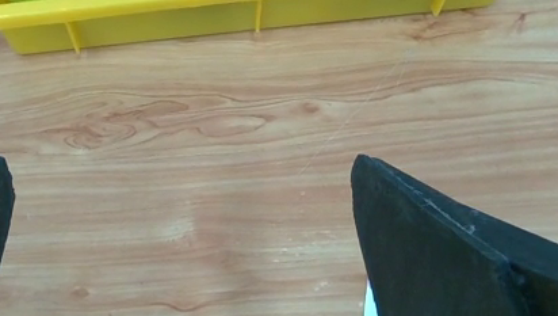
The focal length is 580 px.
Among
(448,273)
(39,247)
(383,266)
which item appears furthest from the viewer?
(39,247)

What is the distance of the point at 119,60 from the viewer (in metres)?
0.390

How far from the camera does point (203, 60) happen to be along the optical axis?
39.6 centimetres

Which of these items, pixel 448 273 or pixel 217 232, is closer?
pixel 448 273

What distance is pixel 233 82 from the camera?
39.1cm

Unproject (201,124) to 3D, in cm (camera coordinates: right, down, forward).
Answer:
(-5.1, -2.2, 37.6)

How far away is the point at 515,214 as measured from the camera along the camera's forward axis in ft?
1.216

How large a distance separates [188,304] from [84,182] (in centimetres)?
9.9

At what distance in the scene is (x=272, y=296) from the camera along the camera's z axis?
0.336m

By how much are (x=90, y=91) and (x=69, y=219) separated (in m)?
0.090

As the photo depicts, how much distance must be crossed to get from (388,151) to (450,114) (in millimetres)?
50

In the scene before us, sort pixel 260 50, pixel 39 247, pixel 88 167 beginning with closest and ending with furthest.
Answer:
pixel 39 247
pixel 88 167
pixel 260 50

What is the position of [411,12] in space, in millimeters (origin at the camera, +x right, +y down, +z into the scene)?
(91, -103, 422)

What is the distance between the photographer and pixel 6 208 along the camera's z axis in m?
0.137

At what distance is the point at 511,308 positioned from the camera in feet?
0.277

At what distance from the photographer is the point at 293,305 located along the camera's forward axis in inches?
13.21

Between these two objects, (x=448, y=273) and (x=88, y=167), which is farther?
(x=88, y=167)

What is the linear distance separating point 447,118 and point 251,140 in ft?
0.416

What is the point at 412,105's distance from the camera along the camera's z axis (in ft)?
1.299

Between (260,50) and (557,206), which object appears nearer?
(557,206)

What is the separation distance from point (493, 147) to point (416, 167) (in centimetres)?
5.2

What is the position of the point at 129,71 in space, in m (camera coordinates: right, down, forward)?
(-0.103, -0.059, 0.387)

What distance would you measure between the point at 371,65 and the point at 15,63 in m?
0.248
